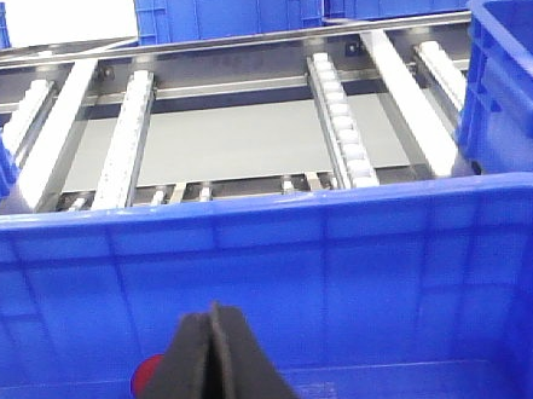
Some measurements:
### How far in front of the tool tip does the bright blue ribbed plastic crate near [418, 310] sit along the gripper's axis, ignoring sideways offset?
269 mm

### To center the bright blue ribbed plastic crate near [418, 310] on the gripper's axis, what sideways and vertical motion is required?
150 mm to the right / 154 mm down

